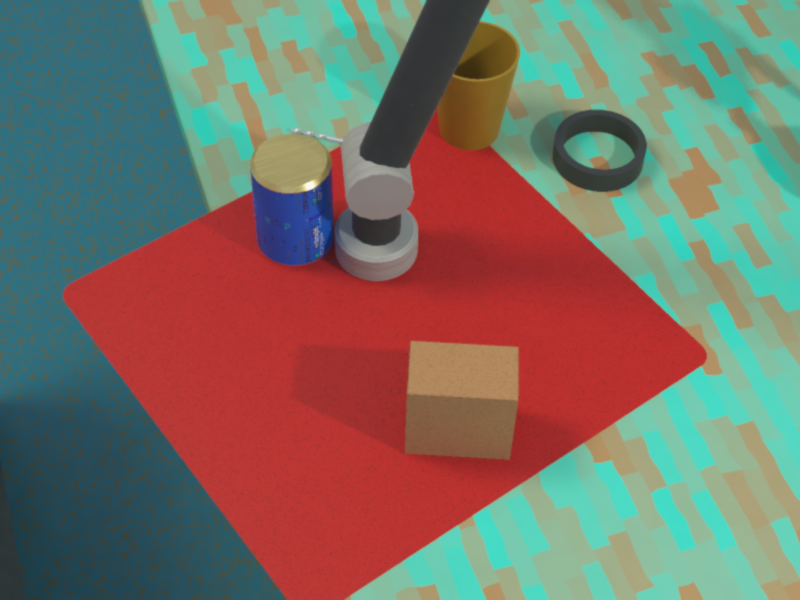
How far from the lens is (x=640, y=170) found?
143.9 cm

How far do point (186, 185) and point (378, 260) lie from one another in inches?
46.64

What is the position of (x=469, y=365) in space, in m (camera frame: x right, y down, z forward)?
(0.057, 0.054, 1.183)

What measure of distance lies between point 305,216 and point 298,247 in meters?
0.042

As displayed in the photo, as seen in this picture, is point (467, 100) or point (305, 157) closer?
point (305, 157)

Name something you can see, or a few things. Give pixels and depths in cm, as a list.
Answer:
- can [293, 199]: 128.6 cm

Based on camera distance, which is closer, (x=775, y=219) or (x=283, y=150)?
(x=283, y=150)

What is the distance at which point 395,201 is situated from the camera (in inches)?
50.20

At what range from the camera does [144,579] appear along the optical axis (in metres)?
1.992

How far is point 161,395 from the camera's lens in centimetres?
127.1

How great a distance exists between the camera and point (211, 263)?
136.5 centimetres

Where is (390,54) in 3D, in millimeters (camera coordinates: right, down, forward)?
(-10, -265, 1550)

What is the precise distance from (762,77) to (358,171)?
0.524 meters

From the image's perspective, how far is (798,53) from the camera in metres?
1.561

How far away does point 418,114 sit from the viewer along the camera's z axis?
1.207 metres

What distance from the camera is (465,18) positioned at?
112.9 cm

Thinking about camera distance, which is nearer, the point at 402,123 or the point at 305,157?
the point at 402,123

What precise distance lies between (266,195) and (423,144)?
0.774 feet
